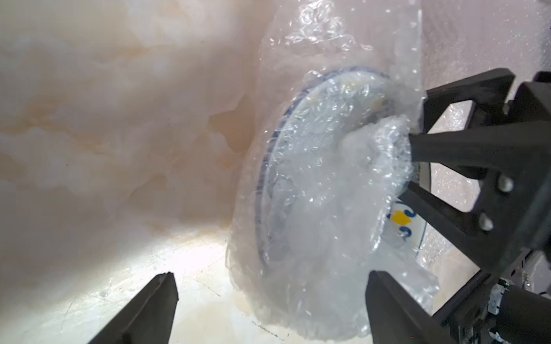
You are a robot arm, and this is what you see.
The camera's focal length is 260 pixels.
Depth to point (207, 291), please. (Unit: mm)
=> 153 millimetres.
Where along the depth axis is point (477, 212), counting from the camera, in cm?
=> 12.9 centimetres.
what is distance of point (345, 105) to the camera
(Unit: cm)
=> 12.3 centimetres.
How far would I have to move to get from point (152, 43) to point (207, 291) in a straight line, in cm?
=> 12.7 centimetres.
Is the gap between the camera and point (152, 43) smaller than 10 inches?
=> Yep.
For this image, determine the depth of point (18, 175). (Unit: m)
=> 0.102 metres.
